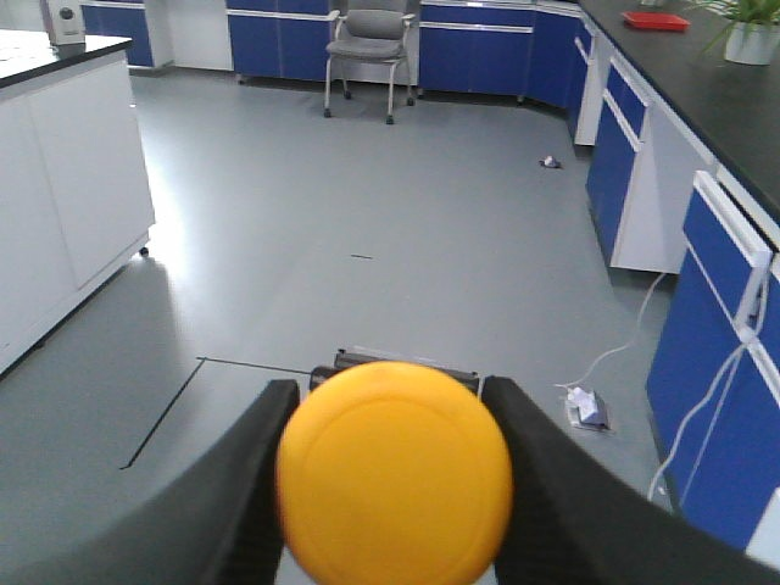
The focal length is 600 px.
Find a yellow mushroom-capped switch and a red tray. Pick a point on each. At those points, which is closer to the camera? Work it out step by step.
Yellow mushroom-capped switch: at (394, 468), depth ~ 9.0 cm
Red tray: at (656, 21), depth ~ 273.9 cm
Comparison: 9.0 < 273.9
Answer: yellow mushroom-capped switch
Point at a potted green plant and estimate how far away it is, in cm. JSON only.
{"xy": [751, 29], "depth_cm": 198.8}
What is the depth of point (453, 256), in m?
2.406
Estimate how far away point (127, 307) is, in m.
2.034
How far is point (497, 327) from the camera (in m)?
1.987
